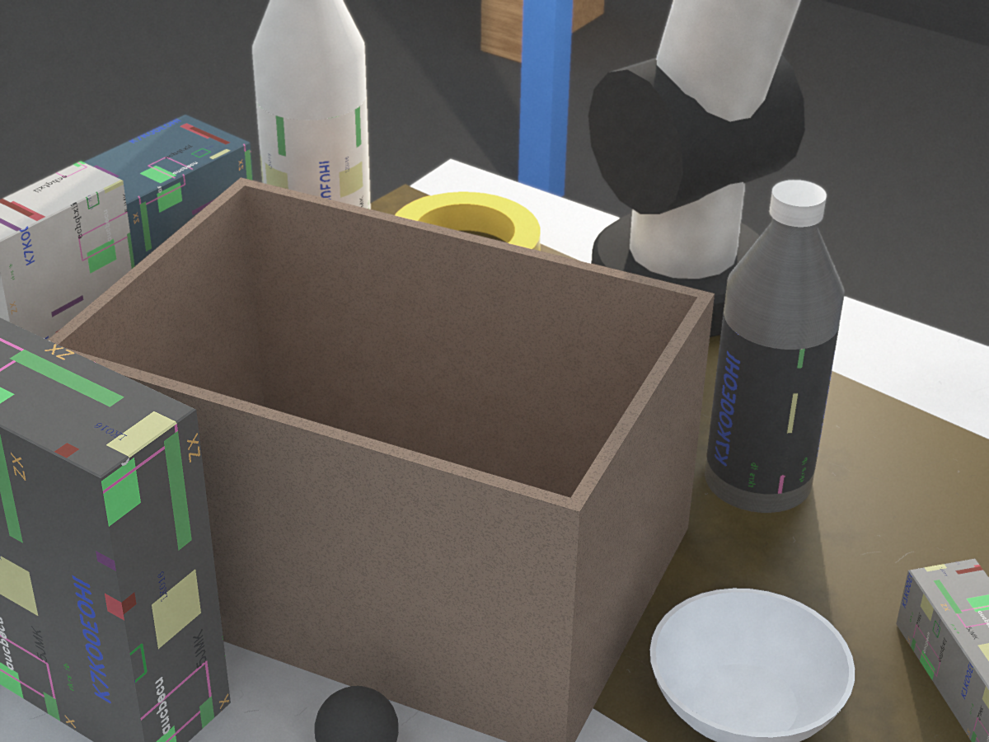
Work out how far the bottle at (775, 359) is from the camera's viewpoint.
About 92.5 cm
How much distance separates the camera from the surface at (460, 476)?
About 75.0 cm
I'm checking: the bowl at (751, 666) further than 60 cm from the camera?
Yes
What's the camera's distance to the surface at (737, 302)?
About 92.3 cm
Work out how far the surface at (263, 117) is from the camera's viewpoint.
About 109.9 cm
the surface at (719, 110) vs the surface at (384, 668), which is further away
The surface at (719, 110)
